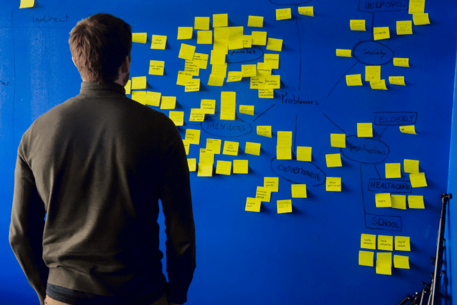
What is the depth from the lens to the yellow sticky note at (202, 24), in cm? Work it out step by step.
Edges: (194, 23), (209, 23)
True span across the line of sight ≈ 9.3 cm
Span in the image = 209 - 194 = 15 px
Focal length ≈ 320 px
Distance from the camera = focal length * true span / span in the image = 320 * 9.3 / 15 = 198.4 cm
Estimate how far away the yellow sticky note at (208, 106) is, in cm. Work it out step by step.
Edges: (200, 106), (215, 106)
True span across the line of sight ≈ 9.2 cm
Span in the image = 215 - 200 = 15 px
Distance from the camera = focal length * true span / span in the image = 320 * 9.2 / 15 = 196.3 cm
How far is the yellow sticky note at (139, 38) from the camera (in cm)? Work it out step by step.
Edges: (132, 37), (146, 37)
True span across the line of sight ≈ 9.4 cm
Span in the image = 146 - 132 = 14 px
Distance from the camera = focal length * true span / span in the image = 320 * 9.4 / 14 = 214.9 cm
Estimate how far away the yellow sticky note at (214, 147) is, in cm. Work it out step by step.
Edges: (214, 138), (214, 153)
True span across the line of sight ≈ 9.2 cm
Span in the image = 153 - 138 = 15 px
Distance from the camera = focal length * true span / span in the image = 320 * 9.2 / 15 = 196.3 cm
